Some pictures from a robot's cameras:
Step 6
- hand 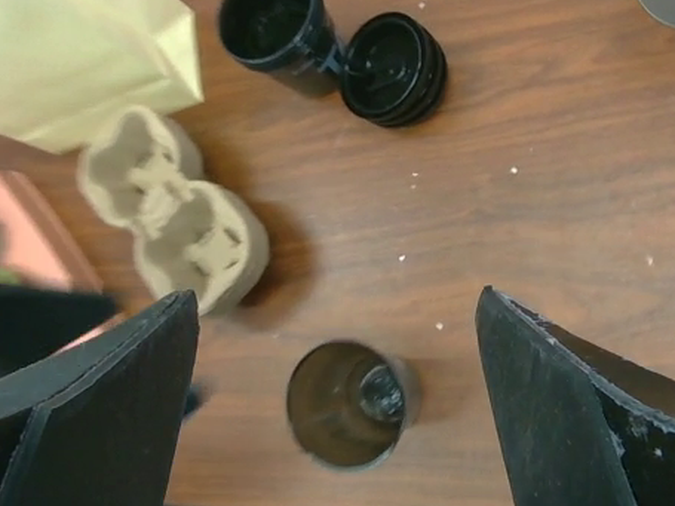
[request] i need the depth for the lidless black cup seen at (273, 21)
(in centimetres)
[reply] 51.4 cm
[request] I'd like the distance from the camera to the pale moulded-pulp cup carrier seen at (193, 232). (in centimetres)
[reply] 53.9 cm
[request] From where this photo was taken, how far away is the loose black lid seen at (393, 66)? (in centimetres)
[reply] 48.8 cm
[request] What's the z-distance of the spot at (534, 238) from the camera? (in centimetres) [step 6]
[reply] 45.9 cm
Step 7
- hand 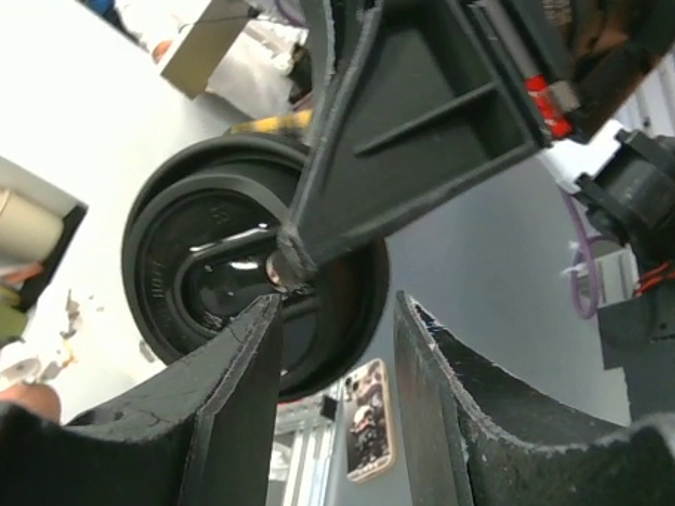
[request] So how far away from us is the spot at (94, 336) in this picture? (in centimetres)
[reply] 95.3 cm
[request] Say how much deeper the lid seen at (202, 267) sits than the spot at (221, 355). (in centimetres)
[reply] 7.2 cm
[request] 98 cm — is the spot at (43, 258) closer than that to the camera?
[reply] Nope
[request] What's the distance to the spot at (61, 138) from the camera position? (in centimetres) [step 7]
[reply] 229.9 cm
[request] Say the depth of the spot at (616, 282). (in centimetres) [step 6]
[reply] 43.2 cm
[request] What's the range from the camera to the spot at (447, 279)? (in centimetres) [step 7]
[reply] 77.4 cm
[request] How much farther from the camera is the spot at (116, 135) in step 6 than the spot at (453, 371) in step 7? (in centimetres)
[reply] 45.8 cm
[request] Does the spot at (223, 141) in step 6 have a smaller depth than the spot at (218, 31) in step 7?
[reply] Yep
